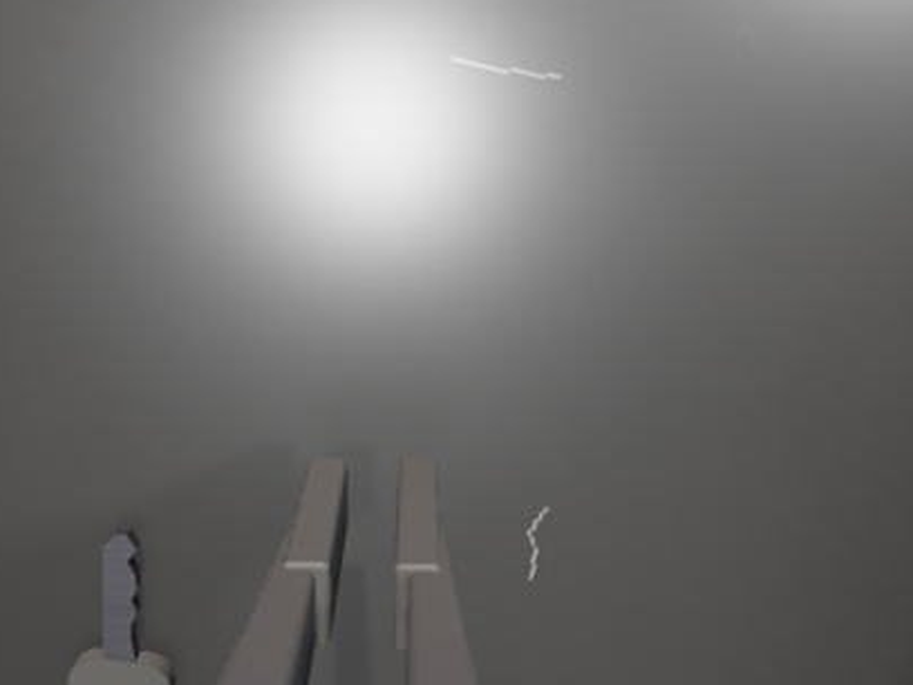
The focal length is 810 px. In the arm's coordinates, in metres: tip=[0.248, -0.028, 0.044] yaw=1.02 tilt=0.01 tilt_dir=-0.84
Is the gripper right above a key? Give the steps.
Key: at (117, 670)
Going straight down, the gripper lands at: (378, 447)
Error right in the picture ~ -0.051 m
Error up in the picture ~ -0.048 m
Picture right, in the arm's axes = (cos(yaw), sin(yaw)) = (cos(1.02), sin(1.02)) = (0.523, 0.852)
Picture up, in the arm's axes = (-sin(yaw), cos(yaw)) = (-0.852, 0.523)
Move = error right * picture right + error up * picture up = -0.051 * (0.523, 0.852) + (-0.048) * (-0.852, 0.523) = (0.014, -0.069) m
New position = tip + move = (0.248, -0.028) + (0.014, -0.069) = (0.262, -0.097) m
Length of the move = sqrt(0.014**2 + (-0.069)**2) = 0.070 m
Lined up (within 0.02 m)? 0.070 >= 0.02, so no
